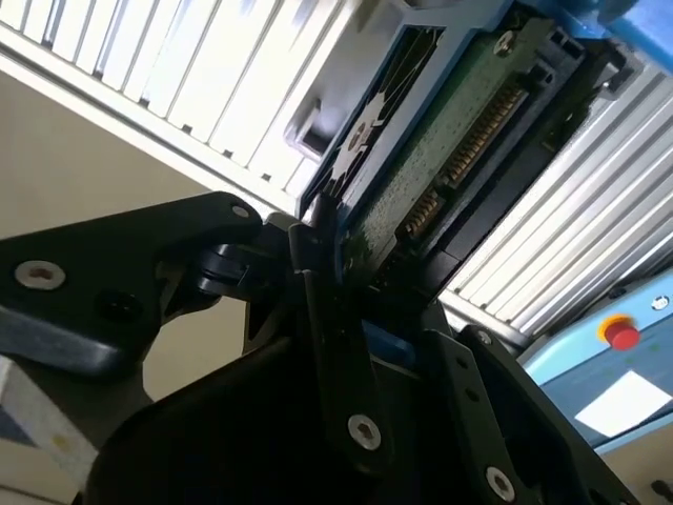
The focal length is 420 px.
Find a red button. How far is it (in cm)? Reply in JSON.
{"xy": [623, 336], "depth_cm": 41.8}
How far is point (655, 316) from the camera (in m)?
0.429
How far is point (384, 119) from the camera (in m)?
0.149
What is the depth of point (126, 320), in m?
0.068
